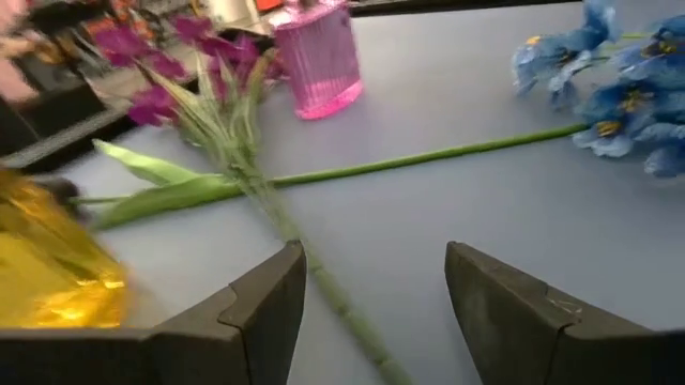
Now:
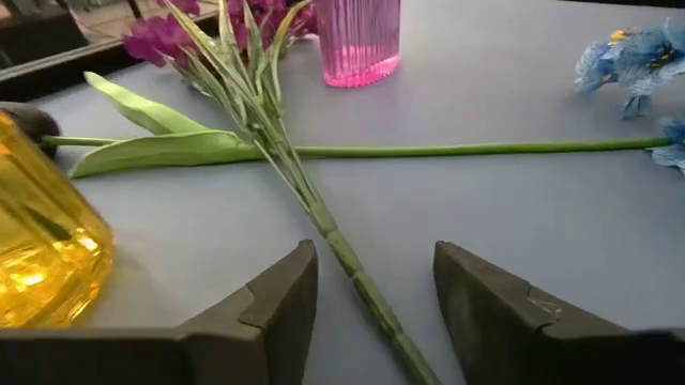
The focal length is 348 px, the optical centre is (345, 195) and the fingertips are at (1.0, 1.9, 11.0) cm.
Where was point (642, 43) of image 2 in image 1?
[546, 47]
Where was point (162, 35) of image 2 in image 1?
[156, 101]
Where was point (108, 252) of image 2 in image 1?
[124, 286]
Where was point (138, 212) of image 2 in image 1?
[149, 250]
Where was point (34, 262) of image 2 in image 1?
[67, 300]
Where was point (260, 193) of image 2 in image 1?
[245, 222]
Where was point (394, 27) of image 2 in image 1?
[353, 58]
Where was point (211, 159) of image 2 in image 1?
[204, 199]
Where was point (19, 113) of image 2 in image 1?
[48, 184]
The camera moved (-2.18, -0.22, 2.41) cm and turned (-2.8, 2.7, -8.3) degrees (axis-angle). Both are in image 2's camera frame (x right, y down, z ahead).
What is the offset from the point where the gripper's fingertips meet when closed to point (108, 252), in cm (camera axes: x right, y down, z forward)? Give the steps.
Same point in image 1: (124, 286)
Lens distortion: small
Corrected for the turn = (124, 286) rotated by (2.8, -2.7, 8.3) degrees = (93, 236)
Disparity in y = 236 - 252 = -16 px
Pixels from centre = 236 - 195 = 41 px
Depth = (focal length × move down - pixels from centre × move ahead) / disparity = (348 × (-0.22) - 41 × 2.41) / (-16) = (-76.56 - 98.81) / (-16) = -175.37 / (-16) = 11.0 cm
Right of the camera = (x - centre x) × depth / focal length = (108 - 345) × 11.0 / 348 = -7.5 cm
Down from the camera = (y - centre y) × depth / focal length = (252 - 195) × 11.0 / 348 = 1.8 cm
From the fingertips = (right, down, depth) - fingertips = (-7.5, 1.8, 11.0) - (1.0, 1.9, 11.0) = (-8.5, -0.1, 0.0) cm
Is that point where the fingertips would close? no
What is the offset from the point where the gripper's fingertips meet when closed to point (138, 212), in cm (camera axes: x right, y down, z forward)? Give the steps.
Same point in image 1: (149, 250)
Lens distortion: small
Corrected for the turn = (149, 250) rotated by (2.8, -2.7, 8.3) degrees = (123, 203)
Disparity in x = 123 - 138 = -15 px
Pixels from centre = 123 - 345 = -222 px
Depth = (focal length × move right - pixels from centre × move ahead) / disparity = (348 × (-2.18) - (-222) × 2.41) / (-15) = (-758.64 - (-535.02)) / (-15) = -223.62 / (-15) = 14.9 cm
Right of the camera = (x - centre x) × depth / focal length = (138 - 345) × 14.9 / 348 = -8.9 cm
Down from the camera = (y - centre y) × depth / focal length = (212 - 195) × 14.9 / 348 = 0.7 cm
From the fingertips = (right, down, depth) - fingertips = (-8.9, 0.7, 14.9) - (1.0, 1.9, 11.0) = (-9.9, -1.2, 3.9) cm
Is that point where the fingertips would close? no
